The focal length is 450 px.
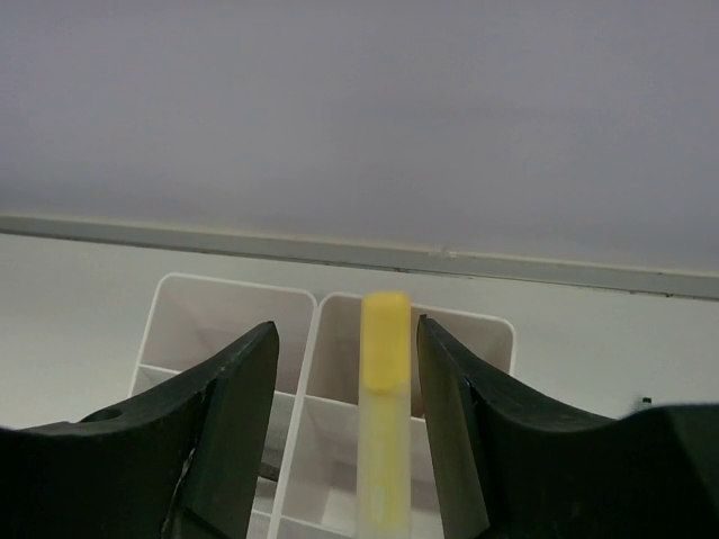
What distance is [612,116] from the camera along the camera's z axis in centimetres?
28.9

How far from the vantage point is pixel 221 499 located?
90 mm

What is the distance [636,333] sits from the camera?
0.332 m

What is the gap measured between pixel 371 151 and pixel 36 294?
1.173 feet

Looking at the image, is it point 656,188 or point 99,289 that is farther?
point 99,289

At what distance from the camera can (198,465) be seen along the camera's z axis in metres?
0.078

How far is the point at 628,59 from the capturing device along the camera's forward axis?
0.260 meters

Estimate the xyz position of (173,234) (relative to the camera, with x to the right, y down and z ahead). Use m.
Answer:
(-0.203, -0.038, 0.487)

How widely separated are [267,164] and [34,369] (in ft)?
0.874

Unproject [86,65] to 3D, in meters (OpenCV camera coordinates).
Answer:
(-0.216, -0.161, 0.350)

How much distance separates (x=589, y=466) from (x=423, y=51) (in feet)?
0.949

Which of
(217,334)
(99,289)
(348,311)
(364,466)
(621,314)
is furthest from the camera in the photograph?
(99,289)

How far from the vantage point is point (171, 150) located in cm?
40.3

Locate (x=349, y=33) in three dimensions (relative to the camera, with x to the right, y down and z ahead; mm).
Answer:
(-7, -152, 285)

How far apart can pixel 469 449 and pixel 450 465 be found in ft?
0.069

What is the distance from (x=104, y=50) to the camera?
1.100 ft

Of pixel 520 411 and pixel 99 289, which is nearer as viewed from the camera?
pixel 520 411

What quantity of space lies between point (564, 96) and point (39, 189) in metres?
0.536

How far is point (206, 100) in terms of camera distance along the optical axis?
0.351 meters

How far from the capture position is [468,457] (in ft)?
0.260

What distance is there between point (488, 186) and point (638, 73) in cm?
12.3

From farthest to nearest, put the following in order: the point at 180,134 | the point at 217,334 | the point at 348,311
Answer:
the point at 180,134
the point at 217,334
the point at 348,311

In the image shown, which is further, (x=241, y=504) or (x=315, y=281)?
(x=315, y=281)
